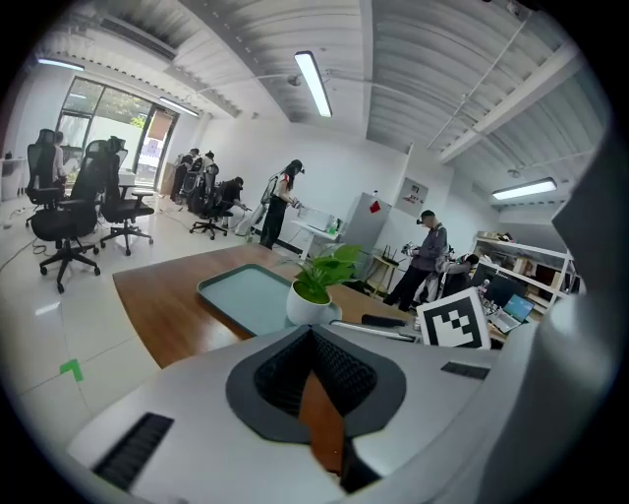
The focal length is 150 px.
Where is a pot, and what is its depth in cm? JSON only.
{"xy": [302, 312], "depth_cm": 29.7}
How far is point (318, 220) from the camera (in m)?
2.001
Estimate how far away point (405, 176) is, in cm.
231.4
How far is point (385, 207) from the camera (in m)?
2.123
